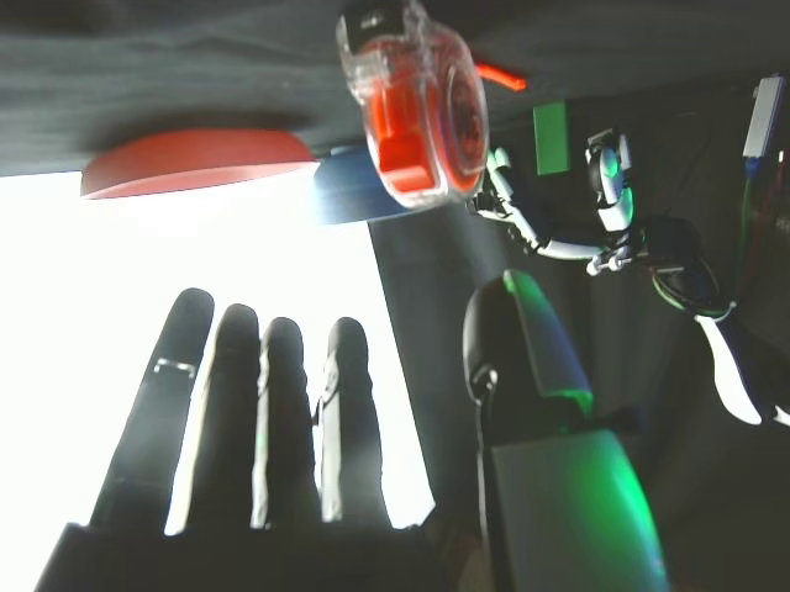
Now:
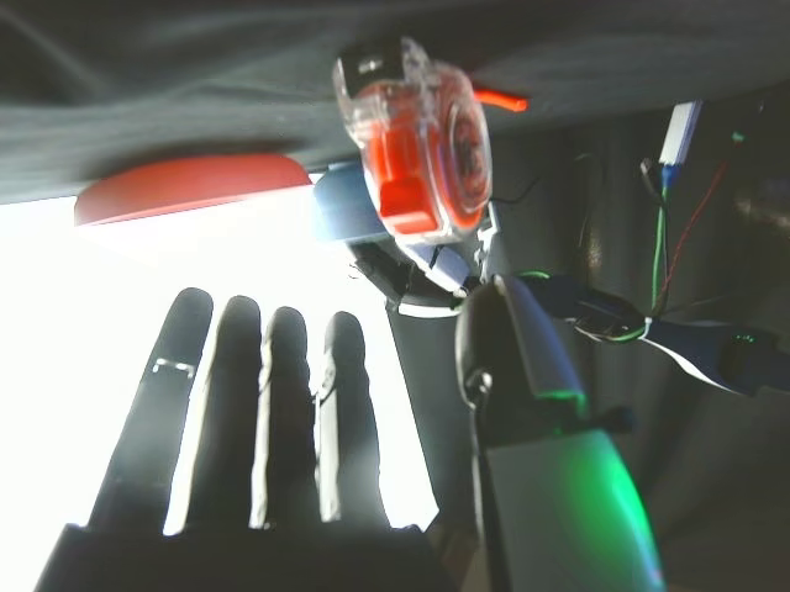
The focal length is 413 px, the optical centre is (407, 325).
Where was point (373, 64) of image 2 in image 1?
[374, 20]
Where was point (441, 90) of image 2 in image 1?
[439, 50]
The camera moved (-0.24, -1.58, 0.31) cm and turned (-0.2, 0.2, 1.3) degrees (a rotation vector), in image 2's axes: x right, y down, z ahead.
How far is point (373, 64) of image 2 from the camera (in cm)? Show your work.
Same point in image 1: (374, 20)
Lens distortion: small
With the camera's turn undone = (374, 20) rotated by (0.2, -0.2, -1.3) degrees = (366, 19)
Shift in y = 19 - 64 = -45 px
Pixels from centre = 19 - 325 = -306 px
Depth = (focal length * move down - pixels from centre * move ahead) / shift = (413 * (-1.58) - (-306) * 0.31) / (-45) = (-652.54 - (-94.86)) / (-45) = -557.68 / (-45) = 12.4 cm
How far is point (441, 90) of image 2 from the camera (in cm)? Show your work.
Same point in image 1: (439, 50)
Lens distortion: small
With the camera's turn undone = (439, 50) rotated by (0.2, -0.2, -1.3) degrees = (431, 47)
Shift in y = 47 - 90 = -43 px
Pixels from centre = 47 - 325 = -278 px
Depth = (focal length * move down - pixels from centre * move ahead) / shift = (413 * (-1.58) - (-278) * 0.31) / (-43) = (-652.54 - (-86.18)) / (-43) = -566.36 / (-43) = 13.2 cm
